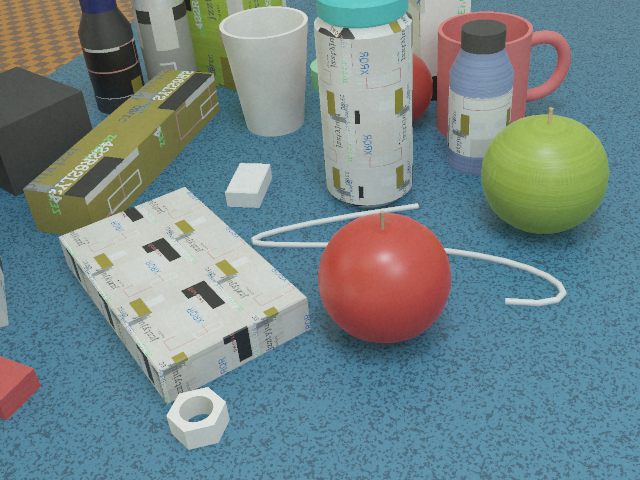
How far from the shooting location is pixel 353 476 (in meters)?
0.355

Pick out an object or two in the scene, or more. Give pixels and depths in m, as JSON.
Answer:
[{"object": "box", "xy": [183, 291], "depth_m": 0.435}, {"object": "bottle", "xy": [109, 53], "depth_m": 0.652}]

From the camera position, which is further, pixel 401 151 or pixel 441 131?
pixel 441 131

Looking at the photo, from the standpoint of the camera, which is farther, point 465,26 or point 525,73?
point 525,73

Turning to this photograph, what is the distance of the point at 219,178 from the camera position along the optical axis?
0.582 meters

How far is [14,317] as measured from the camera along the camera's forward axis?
18.37 inches

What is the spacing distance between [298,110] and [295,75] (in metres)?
0.033

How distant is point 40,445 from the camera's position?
384 millimetres

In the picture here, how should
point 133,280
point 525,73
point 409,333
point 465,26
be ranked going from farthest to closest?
point 525,73, point 465,26, point 133,280, point 409,333

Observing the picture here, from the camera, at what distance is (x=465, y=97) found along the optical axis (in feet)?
1.725

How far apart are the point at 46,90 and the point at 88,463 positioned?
0.336 m

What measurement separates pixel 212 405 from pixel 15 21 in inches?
122.20

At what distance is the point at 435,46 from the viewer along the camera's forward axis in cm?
63.1

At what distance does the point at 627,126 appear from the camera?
1.967ft

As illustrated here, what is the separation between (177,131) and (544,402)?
361mm

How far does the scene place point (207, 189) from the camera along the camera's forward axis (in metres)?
0.570

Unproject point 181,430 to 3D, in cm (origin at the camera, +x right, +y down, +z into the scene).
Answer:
(-6.7, 9.2, 36.8)

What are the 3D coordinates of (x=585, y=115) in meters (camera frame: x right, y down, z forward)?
(0.215, -0.101, 0.619)
